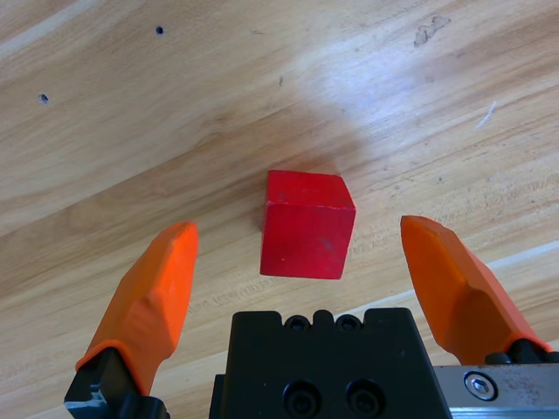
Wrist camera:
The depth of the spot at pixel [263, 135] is 176 millimetres.
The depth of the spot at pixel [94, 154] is 179 millimetres.
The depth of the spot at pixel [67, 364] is 251 millimetres.
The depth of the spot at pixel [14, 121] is 170 millimetres.
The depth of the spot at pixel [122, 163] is 181 millimetres.
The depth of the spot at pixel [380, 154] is 182 millimetres.
